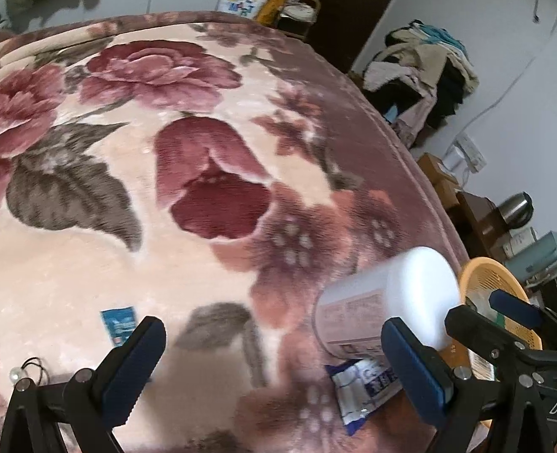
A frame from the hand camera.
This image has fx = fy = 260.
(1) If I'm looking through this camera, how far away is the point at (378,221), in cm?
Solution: 41.0cm
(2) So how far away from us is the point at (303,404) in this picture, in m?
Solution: 0.229m
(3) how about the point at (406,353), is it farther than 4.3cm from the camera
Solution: yes
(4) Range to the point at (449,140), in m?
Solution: 1.411m
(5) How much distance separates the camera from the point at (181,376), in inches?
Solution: 8.2in
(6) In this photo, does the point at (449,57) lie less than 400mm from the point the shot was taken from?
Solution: no
